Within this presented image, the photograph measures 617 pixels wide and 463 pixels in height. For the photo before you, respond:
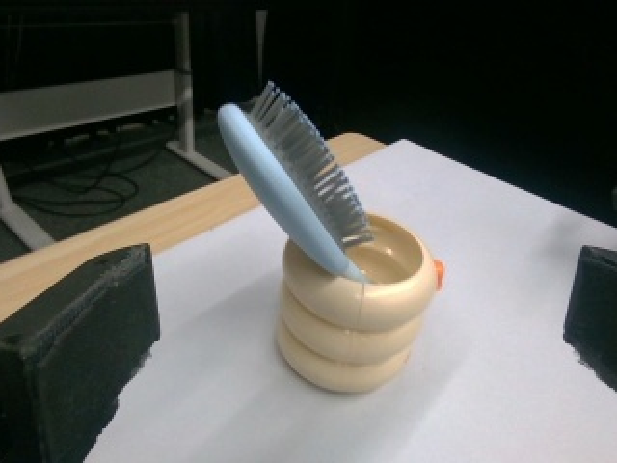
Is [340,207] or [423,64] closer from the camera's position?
[340,207]

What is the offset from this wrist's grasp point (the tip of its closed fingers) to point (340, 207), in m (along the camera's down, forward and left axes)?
(-0.019, 0.092, -0.002)

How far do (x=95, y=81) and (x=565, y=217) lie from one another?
154.0 centimetres

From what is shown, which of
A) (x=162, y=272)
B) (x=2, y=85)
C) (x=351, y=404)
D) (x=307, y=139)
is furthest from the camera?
(x=2, y=85)

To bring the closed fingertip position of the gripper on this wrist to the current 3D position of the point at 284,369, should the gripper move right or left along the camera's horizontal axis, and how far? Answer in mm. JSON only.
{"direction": "left", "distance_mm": 31}

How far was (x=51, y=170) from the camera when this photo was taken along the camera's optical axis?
169.8 cm

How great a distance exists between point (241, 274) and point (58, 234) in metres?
1.278

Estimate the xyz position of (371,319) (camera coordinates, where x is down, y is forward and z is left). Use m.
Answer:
(0.052, 0.246, -0.037)

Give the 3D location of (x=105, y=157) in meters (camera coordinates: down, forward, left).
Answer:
(-0.322, 1.846, 0.882)

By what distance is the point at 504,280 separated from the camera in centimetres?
42.8

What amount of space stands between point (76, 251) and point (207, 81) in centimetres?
204.4

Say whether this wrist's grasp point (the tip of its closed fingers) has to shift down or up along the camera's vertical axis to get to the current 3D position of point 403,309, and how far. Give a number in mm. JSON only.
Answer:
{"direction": "down", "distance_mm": 39}

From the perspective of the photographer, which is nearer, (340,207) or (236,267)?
(340,207)

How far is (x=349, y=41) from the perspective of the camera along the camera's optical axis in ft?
4.769

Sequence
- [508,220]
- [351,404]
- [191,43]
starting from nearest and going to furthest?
[351,404] → [508,220] → [191,43]

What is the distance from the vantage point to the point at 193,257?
39.5 centimetres

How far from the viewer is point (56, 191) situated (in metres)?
1.594

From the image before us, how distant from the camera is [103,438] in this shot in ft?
0.824

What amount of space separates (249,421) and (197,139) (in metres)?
1.968

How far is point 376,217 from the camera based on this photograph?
1.001ft

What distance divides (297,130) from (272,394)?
19.0cm

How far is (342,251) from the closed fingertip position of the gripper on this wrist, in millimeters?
111

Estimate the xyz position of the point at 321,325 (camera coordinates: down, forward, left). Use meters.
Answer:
(0.058, 0.260, -0.008)

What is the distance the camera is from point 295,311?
27.2 cm

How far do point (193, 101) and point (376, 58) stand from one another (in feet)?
4.033

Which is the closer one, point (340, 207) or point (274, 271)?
point (340, 207)

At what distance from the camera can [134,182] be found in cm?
171.1
